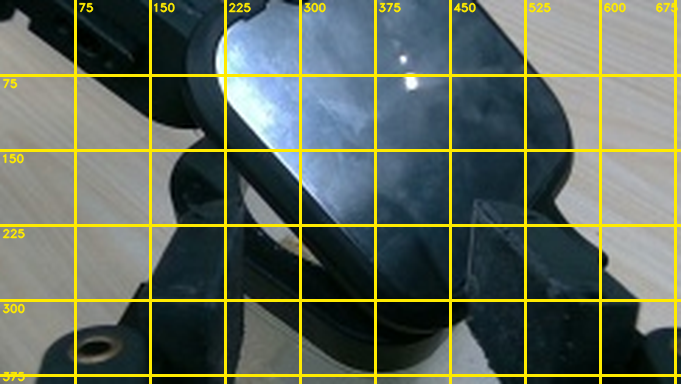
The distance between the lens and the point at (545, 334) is 75 mm.
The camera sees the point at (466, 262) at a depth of 122 mm.
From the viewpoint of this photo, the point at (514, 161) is 135 mm away.
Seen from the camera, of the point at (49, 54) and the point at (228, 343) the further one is the point at (49, 54).
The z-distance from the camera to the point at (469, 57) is 137 mm.
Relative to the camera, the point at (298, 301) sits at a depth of 135 mm.
